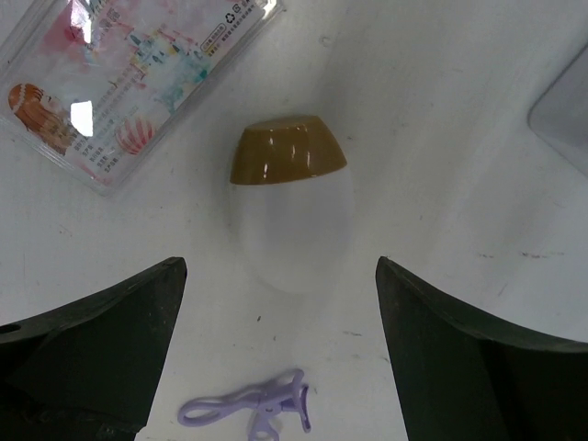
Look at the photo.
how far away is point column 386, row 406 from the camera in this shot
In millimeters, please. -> 307
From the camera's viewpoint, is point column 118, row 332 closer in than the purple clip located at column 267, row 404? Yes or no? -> yes
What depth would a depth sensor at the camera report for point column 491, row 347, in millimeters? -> 64
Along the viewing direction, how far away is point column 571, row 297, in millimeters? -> 272
